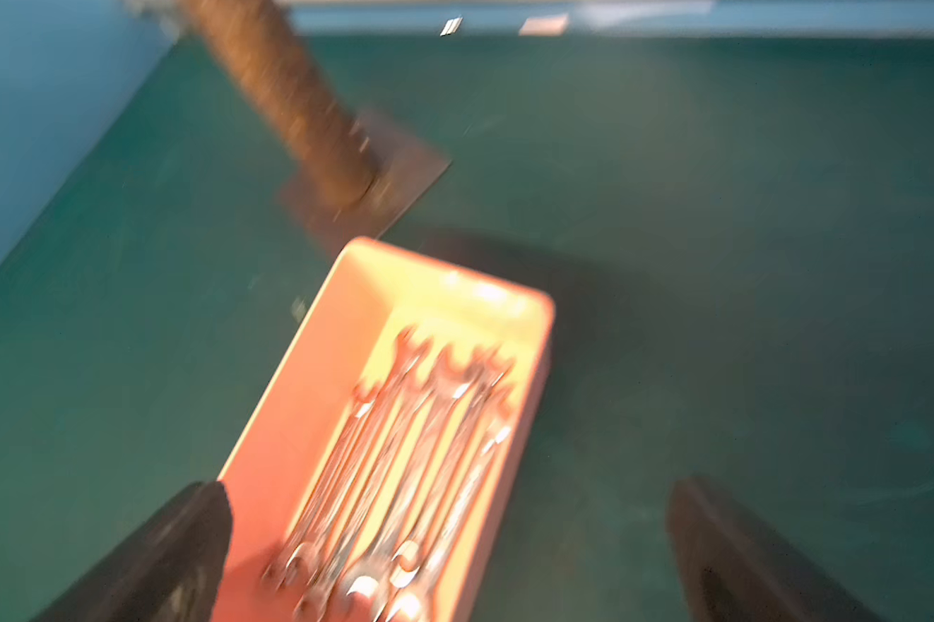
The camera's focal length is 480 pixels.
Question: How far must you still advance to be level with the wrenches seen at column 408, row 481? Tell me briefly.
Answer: The wrenches seen at column 408, row 481 are 7.0 inches ahead.

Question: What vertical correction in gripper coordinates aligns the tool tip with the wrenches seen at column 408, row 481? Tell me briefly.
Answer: Shift 7.8 inches down.

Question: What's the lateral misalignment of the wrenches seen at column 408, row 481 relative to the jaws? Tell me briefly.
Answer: Should be 1.0 inches to the left.

